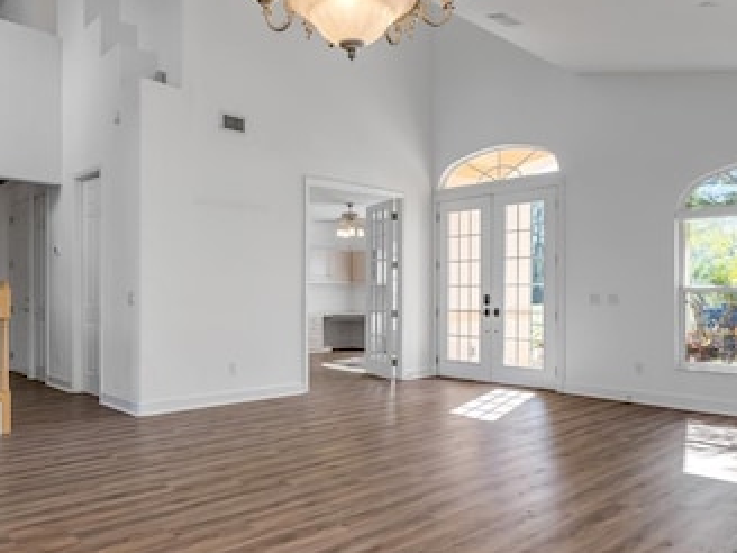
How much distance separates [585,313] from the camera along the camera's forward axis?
7.07 meters

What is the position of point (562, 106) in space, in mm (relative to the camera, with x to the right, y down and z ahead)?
(2202, -1902, 7348)

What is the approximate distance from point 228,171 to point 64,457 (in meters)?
3.19

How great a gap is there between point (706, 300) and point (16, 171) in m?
7.47

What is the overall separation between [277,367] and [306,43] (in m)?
3.54

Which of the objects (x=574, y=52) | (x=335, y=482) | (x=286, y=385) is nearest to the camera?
(x=335, y=482)

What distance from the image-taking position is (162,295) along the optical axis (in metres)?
6.12

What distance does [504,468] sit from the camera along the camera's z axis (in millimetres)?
4187

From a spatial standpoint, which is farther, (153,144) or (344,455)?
(153,144)

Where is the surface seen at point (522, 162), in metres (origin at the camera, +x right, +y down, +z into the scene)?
(1.87, -1.36, 7.85)

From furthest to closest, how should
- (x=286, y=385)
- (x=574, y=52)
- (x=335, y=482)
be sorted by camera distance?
(x=286, y=385) > (x=574, y=52) > (x=335, y=482)

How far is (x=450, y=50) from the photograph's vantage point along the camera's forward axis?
8.51m

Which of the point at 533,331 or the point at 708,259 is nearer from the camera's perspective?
the point at 708,259

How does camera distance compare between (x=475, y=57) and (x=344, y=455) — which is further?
(x=475, y=57)

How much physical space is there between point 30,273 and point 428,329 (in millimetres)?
5281

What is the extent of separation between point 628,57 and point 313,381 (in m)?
5.07

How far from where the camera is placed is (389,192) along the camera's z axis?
814 cm

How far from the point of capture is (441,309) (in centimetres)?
860

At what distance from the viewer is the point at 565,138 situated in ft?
24.0

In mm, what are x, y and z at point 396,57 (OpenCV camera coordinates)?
(366, -2739, 8277)

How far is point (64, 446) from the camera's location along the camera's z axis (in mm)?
4811

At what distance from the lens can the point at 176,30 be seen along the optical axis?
21.0 feet

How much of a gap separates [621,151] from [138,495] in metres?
5.72
